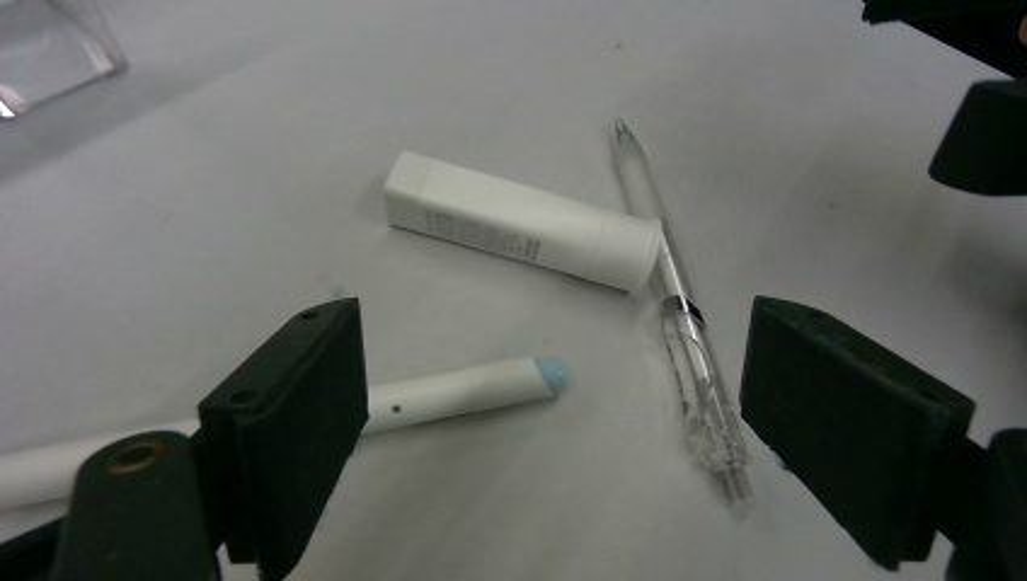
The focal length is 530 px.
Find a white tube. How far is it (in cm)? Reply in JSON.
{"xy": [521, 381], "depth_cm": 15.1}
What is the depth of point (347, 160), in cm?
19.4
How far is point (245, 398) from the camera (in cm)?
6.7
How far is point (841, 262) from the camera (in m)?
0.207
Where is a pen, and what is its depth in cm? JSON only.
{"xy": [715, 432], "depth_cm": 16.4}
